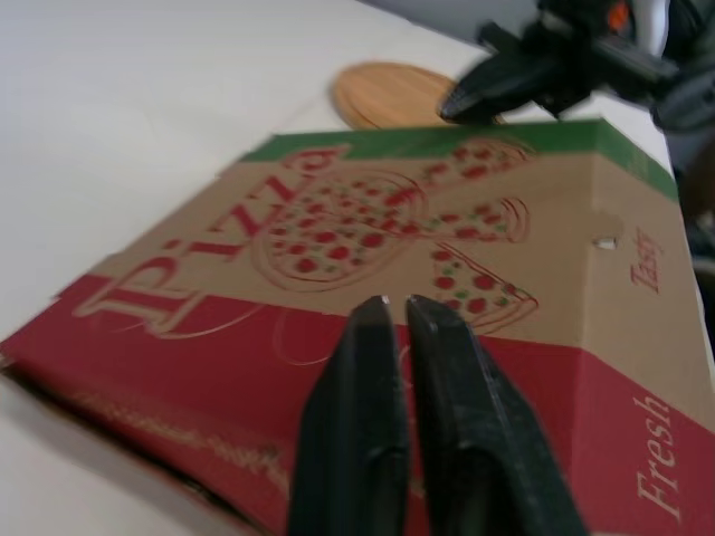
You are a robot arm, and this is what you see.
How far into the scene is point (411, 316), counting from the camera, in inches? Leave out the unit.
3.5
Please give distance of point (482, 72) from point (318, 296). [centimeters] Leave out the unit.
15.5
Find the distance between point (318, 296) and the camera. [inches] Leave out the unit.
6.3
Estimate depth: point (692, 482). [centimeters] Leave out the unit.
10.3
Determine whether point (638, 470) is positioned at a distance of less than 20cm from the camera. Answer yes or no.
Yes
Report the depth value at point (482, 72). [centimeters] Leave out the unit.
23.0
